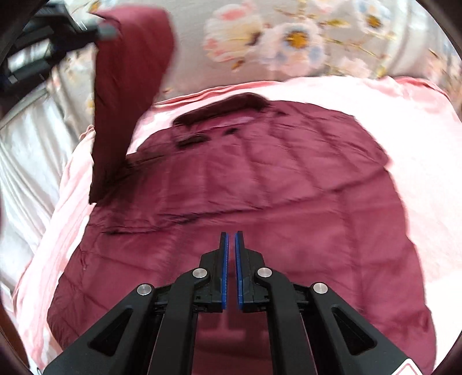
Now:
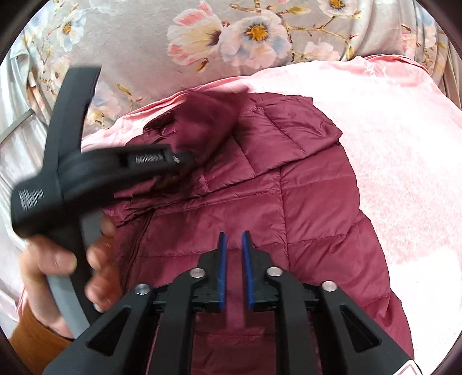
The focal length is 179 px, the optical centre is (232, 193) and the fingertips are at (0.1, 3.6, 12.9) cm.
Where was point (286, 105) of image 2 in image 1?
[336, 122]
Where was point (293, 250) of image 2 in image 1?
[362, 273]
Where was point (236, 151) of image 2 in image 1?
[293, 166]
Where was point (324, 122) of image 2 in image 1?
[375, 146]
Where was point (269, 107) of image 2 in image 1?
[319, 121]
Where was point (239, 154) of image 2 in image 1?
[298, 169]
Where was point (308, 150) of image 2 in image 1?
[365, 174]
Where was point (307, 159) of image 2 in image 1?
[364, 183]
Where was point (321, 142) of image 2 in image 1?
[374, 166]
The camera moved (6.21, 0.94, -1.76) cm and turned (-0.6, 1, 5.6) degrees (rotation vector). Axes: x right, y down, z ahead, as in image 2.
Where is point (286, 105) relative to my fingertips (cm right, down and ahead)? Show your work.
In image 1: (336, 122)
Lens distortion: too large to triangulate
Depth by eye ≈ 24.0 cm
Right of the camera ≈ 8.2 cm
Down from the camera ≈ -13.4 cm
From the fingertips = (right, down, depth) − fingertips = (8.2, -13.4, 24.0) − (0.1, 3.6, 12.9) = (8.1, -17.0, 11.1) cm
Between the fingers? no
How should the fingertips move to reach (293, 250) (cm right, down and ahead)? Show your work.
In image 1: (362, 273)
Lens distortion: too large to triangulate
Depth by eye ≈ 12.6 cm
Right of the camera ≈ 4.6 cm
Down from the camera ≈ 4.3 cm
From the fingertips = (right, down, depth) − fingertips = (4.6, 4.3, 12.6) − (0.1, 3.6, 12.9) = (4.5, 0.7, -0.3) cm
Between the fingers? maybe
